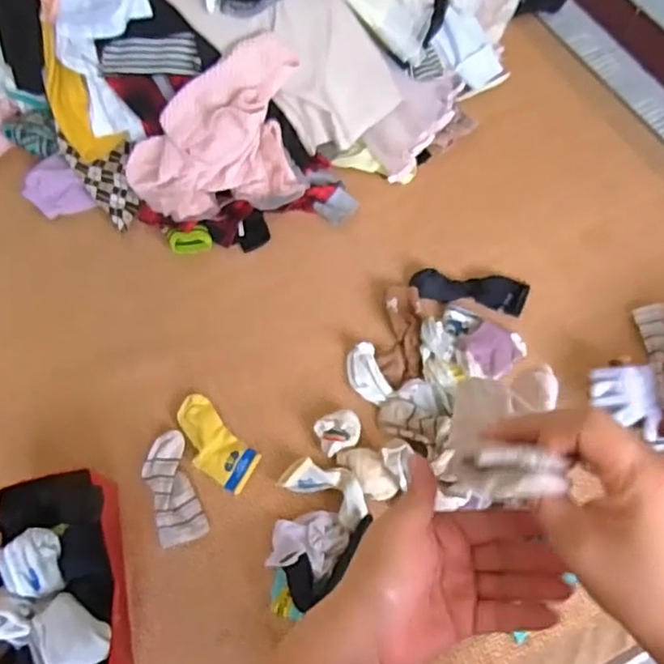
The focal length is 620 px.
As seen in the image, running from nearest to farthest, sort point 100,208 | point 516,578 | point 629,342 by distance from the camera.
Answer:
1. point 516,578
2. point 629,342
3. point 100,208

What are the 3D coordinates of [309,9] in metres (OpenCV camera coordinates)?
(-0.035, -0.512, 0.979)

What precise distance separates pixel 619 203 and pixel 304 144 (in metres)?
0.528

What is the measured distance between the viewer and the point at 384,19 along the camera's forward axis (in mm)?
1056

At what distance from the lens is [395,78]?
3.543 feet

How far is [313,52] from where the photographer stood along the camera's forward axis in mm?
996

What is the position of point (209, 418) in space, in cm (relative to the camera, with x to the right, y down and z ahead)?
(-18.1, 12.7, 91.2)

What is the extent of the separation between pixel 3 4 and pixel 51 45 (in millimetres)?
139

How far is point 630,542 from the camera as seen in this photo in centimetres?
28.6

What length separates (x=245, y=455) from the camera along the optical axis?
2.901 feet

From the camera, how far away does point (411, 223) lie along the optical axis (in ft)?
3.415

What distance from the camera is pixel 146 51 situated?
3.365 ft

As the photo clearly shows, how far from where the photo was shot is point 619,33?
1.805 m

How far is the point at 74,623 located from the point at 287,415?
1.236ft

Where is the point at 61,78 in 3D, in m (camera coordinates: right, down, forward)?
(-0.476, -0.446, 1.087)

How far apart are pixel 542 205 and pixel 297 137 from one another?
0.422m

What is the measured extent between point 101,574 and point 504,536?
55.1 cm

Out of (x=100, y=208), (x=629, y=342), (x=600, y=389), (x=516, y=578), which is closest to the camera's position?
(x=516, y=578)

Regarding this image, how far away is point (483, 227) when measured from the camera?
102.8cm

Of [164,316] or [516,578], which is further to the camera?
[164,316]

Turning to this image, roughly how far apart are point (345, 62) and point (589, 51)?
1.717 ft

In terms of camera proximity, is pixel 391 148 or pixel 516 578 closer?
pixel 516 578

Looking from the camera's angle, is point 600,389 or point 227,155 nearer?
point 600,389
